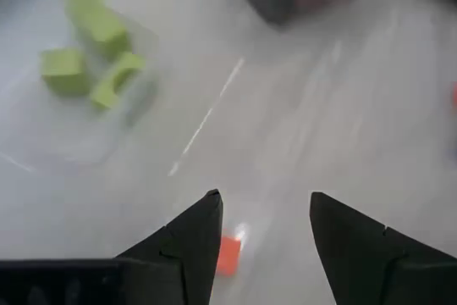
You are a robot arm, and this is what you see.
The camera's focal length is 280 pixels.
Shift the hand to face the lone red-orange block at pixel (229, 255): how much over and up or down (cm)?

2.1 centimetres to the left, then 9.7 centimetres down

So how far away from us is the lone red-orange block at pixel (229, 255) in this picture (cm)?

~22.3 centimetres

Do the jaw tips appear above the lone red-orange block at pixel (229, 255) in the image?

yes

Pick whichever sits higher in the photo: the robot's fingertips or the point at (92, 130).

the point at (92, 130)

